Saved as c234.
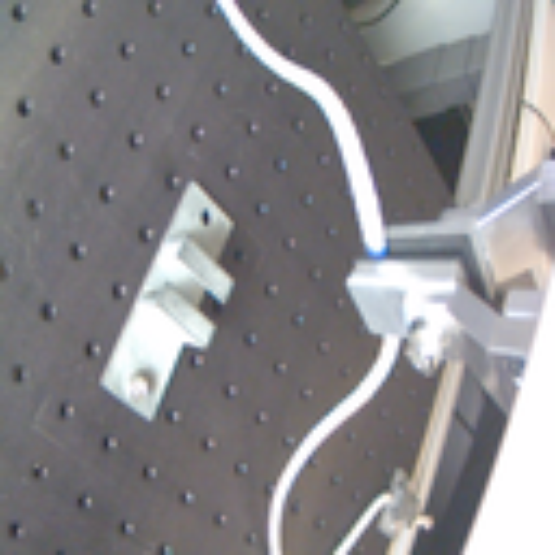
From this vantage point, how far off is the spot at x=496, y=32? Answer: ~425 mm.
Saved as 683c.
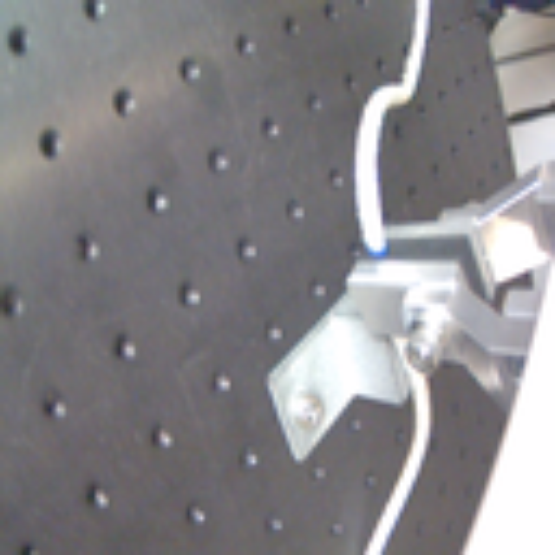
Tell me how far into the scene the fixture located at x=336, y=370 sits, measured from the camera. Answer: ~173 mm.
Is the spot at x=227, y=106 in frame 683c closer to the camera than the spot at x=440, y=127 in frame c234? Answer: Yes.
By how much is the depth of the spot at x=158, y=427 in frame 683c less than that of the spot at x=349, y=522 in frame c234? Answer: 163 mm.
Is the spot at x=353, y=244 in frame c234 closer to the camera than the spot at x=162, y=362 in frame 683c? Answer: No.
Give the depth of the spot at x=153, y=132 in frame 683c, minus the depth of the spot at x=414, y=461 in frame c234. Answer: -210 mm.
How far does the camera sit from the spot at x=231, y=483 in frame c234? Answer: ~238 mm.
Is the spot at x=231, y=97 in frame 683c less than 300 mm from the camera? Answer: Yes.
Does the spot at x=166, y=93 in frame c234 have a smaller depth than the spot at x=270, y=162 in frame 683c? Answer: No.
